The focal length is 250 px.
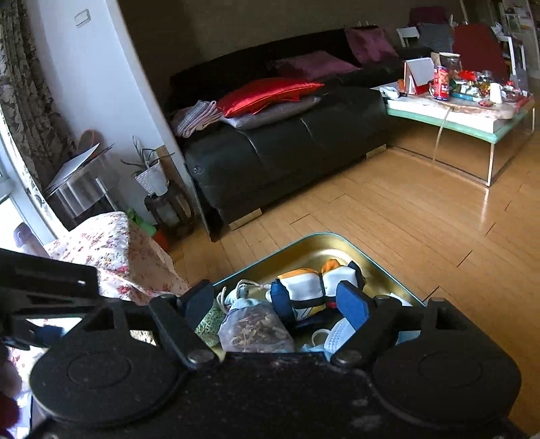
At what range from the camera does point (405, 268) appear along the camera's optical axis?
2.105ft

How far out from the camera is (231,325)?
203 mm

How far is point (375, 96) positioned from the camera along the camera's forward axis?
40.67 inches

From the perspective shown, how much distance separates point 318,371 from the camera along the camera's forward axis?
5.6 cm

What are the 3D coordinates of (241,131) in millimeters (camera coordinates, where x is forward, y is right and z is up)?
(939, -134, 359)

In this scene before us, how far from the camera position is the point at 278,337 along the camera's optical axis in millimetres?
189

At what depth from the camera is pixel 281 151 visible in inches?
37.16

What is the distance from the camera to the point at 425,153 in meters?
1.06

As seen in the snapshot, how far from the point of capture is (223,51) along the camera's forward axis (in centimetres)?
186.4

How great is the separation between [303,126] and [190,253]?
70.6 centimetres

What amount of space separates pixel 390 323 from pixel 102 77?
1.31m

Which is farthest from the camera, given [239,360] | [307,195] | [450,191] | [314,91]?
[307,195]

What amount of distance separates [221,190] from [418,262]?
71.9cm

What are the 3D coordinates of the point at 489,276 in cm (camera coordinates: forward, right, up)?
(49.2, 58.4, -14.5)

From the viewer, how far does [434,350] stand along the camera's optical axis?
55mm

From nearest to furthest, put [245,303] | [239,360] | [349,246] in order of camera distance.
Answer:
[239,360], [245,303], [349,246]

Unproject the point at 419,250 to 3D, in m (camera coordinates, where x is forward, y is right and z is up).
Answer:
(0.666, 0.430, -0.083)

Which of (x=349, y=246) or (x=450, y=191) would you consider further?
(x=450, y=191)

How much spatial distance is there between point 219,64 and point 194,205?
1426 millimetres

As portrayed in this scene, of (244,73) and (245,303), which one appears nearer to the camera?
(245,303)

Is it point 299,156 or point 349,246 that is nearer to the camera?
point 349,246

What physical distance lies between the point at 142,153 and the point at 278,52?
167.2 centimetres

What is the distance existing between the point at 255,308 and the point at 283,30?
8.603ft
